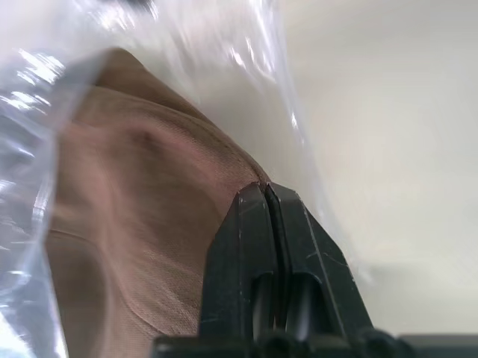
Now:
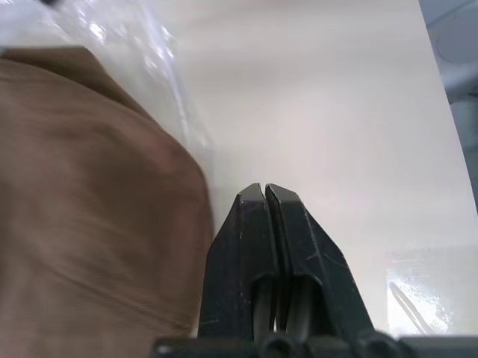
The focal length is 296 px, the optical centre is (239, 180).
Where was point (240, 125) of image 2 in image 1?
[376, 119]
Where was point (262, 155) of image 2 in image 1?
[408, 156]
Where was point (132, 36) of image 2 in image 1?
[232, 22]
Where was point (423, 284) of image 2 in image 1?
out of view
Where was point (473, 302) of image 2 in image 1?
out of view
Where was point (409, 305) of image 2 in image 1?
out of view
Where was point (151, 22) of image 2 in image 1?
[251, 0]
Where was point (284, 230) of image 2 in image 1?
on the gripper
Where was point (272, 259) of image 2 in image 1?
on the gripper
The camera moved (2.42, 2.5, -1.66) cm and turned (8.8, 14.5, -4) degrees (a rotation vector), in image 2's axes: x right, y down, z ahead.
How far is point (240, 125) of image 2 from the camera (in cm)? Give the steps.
In image 1: (376, 119)
Lens distortion: small
Without the rotation = (376, 119) rotated by (-8.8, -14.5, 4) degrees = (293, 175)
Shift in x = 293 − 240 = 53 px
Pixels from centre = 293 − 239 = 54 px
Depth = (focal length × move right − pixels from centre × move ahead) ÷ shift = (296 × 2.42 − 54 × (-1.66)) ÷ 53 = (716.32 − (-89.64)) ÷ 53 = 805.96 ÷ 53 = 15.2 cm
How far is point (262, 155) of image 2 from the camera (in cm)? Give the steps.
In image 1: (408, 156)
Lens distortion: small
Without the rotation = (408, 156) rotated by (-8.8, -14.5, 4) degrees = (319, 210)
Shift in x = 319 − 262 = 57 px
Pixels from centre = 319 − 239 = 80 px
Depth = (focal length × move right − pixels from centre × move ahead) ÷ shift = (296 × 2.42 − 80 × (-1.66)) ÷ 57 = (716.32 − (-132.8)) ÷ 57 = 849.12 ÷ 57 = 14.9 cm
